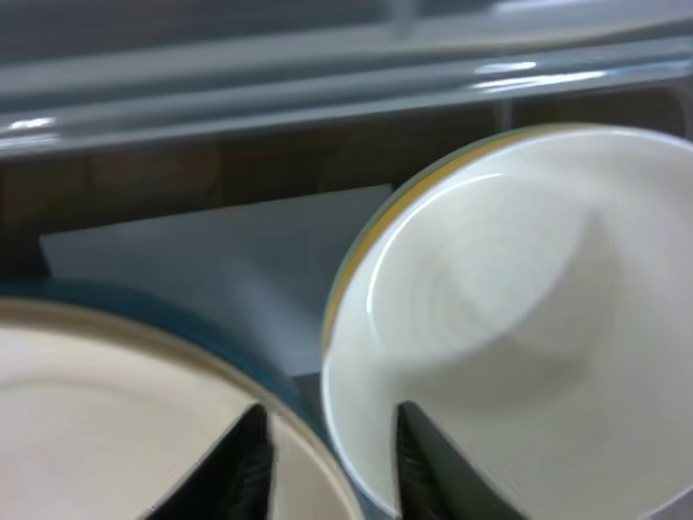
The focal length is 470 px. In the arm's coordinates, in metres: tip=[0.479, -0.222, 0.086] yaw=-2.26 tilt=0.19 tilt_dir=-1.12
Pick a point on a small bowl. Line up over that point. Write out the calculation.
Small bowl: pixel (553, 289)
Where the gripper would land: (325, 350)
Error right in the picture: about 0.078 m
Error up in the picture: about 0.006 m
Picture right, in the arm's axes = (cos(yaw), sin(yaw)) = (cos(-2.26), sin(-2.26)) = (-0.636, -0.772)
Picture up, in the arm's axes = (-sin(yaw), cos(yaw)) = (0.772, -0.636)
Move = error right * picture right + error up * picture up = 0.078 * (-0.636, -0.772) + 0.006 * (0.772, -0.636) = (-0.045, -0.064) m
Goal = tip + move = (0.479, -0.222) + (-0.045, -0.064) = (0.434, -0.286) m
Length of the move = sqrt((-0.045)^2 + (-0.064)^2) = 0.078 m
Already lined up (within 0.02 m)? 0.078 >= 0.02, so no
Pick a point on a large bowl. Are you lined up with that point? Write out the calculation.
Large bowl: pixel (46, 419)
Where the gripper would land: (325, 350)
Error right in the picture: about -0.093 m
Error up in the picture: about -0.036 m
Picture right, in the arm's axes = (cos(yaw), sin(yaw)) = (cos(-2.26), sin(-2.26)) = (-0.636, -0.772)
Picture up, in the arm's axes = (-sin(yaw), cos(yaw)) = (0.772, -0.636)
Move = error right * picture right + error up * picture up = -0.093 * (-0.636, -0.772) + (-0.036) * (0.772, -0.636) = (0.031, 0.095) m
Goal = tip + move = (0.479, -0.222) + (0.031, 0.095) = (0.510, -0.127) m
Length of the move = sqrt(0.031^2 + 0.095^2) = 0.100 m
Lined up (within 0.02 m)? 0.100 >= 0.02, so no
